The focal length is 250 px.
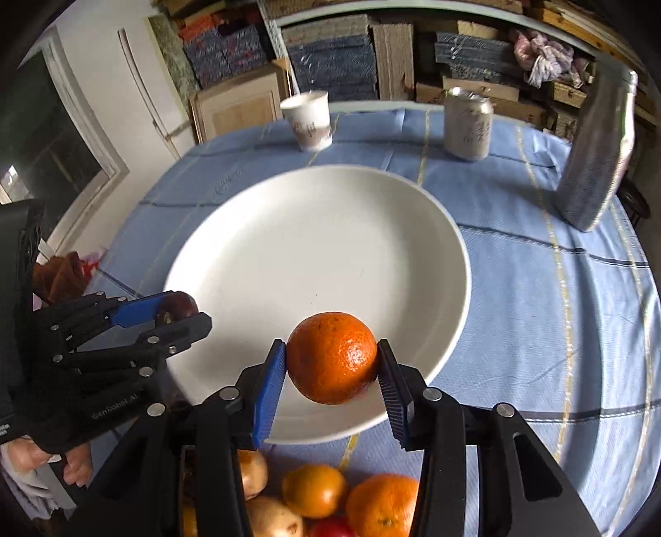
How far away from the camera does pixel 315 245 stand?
9.07 inches

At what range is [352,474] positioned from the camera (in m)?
0.130

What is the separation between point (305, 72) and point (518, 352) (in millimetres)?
1313

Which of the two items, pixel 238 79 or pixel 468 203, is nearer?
pixel 468 203

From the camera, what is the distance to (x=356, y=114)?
0.382 m

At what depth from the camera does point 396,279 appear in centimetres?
19.4

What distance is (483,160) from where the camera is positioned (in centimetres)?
27.3

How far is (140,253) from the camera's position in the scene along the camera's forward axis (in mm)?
313

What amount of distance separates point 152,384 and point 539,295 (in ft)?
0.883

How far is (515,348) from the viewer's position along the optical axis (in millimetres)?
149

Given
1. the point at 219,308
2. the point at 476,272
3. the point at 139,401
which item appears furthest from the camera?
the point at 219,308

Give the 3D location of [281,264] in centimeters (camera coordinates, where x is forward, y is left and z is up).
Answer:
(22.7, 4.6, 1.6)

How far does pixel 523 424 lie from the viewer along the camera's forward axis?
0.052 metres

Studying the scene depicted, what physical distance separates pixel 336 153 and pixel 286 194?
5.15 inches

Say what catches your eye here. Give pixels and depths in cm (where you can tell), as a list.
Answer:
- purple fruit [178,308]: 15.2 cm
- pale brown fruit [273,519]
- tomato [331,529]

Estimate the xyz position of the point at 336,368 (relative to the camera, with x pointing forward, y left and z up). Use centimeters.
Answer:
(9.8, -0.2, -3.5)

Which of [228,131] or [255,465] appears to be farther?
[228,131]

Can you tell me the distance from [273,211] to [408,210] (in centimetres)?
14.0
